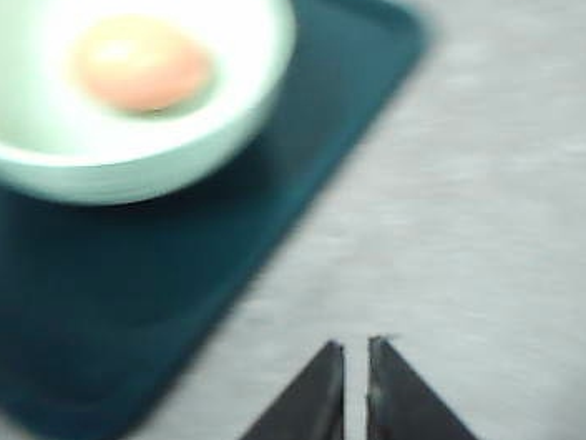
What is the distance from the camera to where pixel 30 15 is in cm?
32.6

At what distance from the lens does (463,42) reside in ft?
1.27

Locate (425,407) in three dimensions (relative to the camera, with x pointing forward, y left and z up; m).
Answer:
(0.098, -0.017, -0.025)

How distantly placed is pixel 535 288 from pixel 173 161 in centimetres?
15.2

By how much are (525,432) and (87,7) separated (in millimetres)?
254

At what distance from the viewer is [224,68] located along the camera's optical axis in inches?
13.03

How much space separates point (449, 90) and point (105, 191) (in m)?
0.18

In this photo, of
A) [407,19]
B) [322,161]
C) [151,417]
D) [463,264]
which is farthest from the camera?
[407,19]

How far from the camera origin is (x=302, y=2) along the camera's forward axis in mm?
401

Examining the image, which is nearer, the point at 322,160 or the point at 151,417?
the point at 151,417

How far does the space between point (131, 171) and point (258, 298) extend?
7.0 cm

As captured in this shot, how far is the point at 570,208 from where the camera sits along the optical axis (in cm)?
32.4

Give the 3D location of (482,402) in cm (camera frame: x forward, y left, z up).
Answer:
(27.3, -6.9, -6.7)

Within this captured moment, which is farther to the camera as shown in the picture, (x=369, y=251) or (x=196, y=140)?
(x=369, y=251)

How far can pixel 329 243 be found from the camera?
314 mm

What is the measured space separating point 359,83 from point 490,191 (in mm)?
85

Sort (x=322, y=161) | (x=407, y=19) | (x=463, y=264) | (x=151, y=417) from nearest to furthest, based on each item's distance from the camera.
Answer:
(x=151, y=417) < (x=463, y=264) < (x=322, y=161) < (x=407, y=19)

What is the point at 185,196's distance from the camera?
325 millimetres

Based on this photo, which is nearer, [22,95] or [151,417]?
[151,417]

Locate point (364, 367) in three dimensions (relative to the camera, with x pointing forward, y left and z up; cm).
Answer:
(28.2, -2.7, -5.5)

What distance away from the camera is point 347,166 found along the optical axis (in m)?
0.34

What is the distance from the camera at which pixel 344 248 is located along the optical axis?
12.30 inches

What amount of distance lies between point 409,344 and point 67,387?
0.407ft
